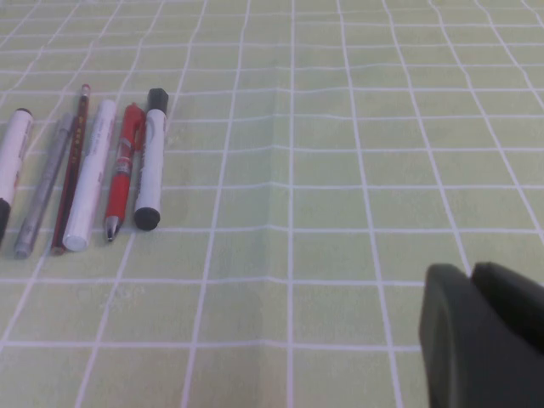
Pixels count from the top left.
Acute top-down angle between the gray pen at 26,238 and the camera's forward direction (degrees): 4
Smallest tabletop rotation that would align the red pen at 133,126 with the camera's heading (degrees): 1
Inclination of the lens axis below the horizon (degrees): 43
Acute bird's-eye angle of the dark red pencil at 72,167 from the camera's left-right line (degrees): 80
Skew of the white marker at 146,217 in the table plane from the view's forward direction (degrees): 4
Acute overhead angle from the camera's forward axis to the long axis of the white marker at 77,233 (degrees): 3
